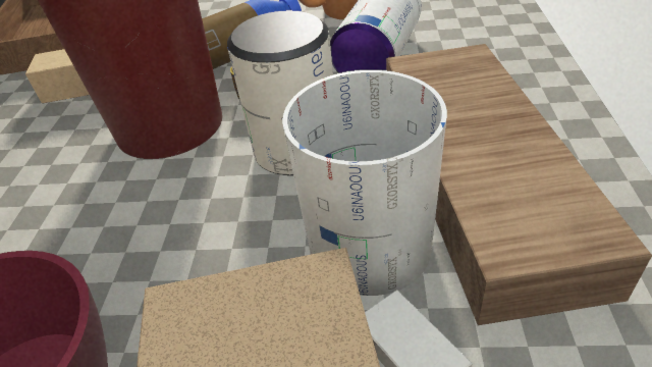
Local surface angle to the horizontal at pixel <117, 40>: 87 deg
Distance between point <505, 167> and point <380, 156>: 8 cm
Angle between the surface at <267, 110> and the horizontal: 90 deg
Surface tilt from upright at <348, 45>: 0 deg
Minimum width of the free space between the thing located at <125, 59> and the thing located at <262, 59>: 4 cm
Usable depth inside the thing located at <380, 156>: 11 cm
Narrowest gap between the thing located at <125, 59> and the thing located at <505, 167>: 16 cm
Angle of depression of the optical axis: 42 deg
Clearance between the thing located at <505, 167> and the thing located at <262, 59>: 5 cm
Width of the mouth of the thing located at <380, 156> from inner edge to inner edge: 8 cm
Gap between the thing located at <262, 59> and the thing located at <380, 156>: 2 cm
